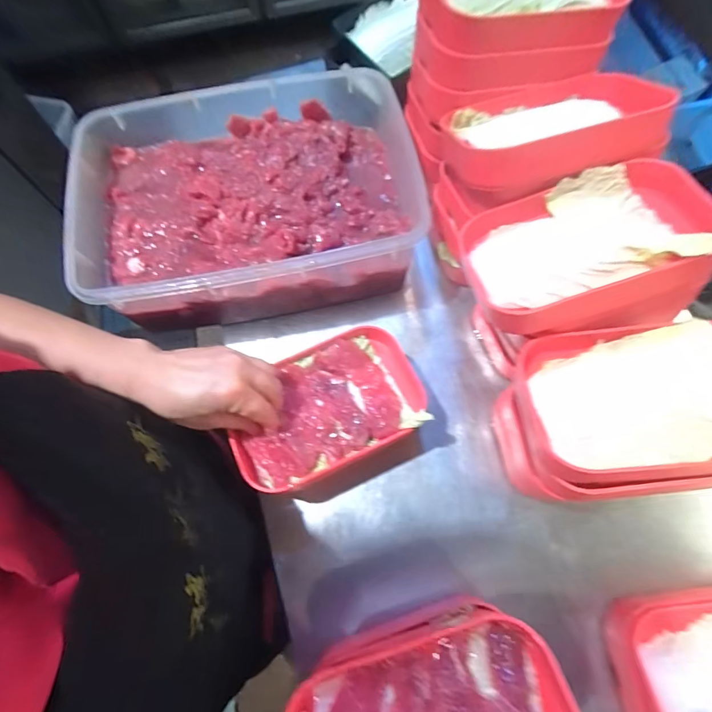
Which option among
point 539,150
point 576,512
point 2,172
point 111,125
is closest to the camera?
point 539,150

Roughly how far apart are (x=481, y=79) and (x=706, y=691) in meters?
0.571

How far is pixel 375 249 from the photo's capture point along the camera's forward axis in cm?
39.7

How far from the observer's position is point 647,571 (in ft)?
1.321

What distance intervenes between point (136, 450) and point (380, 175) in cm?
41.6

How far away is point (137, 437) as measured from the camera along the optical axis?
0.289 meters

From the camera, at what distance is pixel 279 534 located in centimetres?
42.5

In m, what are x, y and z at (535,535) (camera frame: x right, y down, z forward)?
(0.185, 0.184, 0.416)

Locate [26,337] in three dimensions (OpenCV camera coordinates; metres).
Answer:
(-0.254, -0.014, 0.313)

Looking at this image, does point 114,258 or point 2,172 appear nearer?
point 114,258

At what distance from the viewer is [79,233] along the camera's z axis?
430mm

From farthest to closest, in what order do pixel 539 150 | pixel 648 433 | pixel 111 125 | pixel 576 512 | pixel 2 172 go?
pixel 2 172 > pixel 111 125 > pixel 576 512 > pixel 539 150 > pixel 648 433

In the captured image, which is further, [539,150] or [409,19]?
[409,19]

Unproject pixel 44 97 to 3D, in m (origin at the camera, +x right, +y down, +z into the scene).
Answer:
(-1.089, -0.902, 1.418)

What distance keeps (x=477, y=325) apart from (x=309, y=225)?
0.759ft

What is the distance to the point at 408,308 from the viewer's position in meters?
0.507

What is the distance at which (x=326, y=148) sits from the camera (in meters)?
0.506

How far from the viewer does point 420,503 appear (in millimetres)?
431

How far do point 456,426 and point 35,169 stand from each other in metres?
1.320

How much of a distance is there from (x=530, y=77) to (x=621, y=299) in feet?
0.824

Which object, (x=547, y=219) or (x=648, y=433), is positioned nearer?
(x=648, y=433)

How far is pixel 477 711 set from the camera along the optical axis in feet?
0.888

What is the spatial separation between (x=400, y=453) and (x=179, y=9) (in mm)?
2139
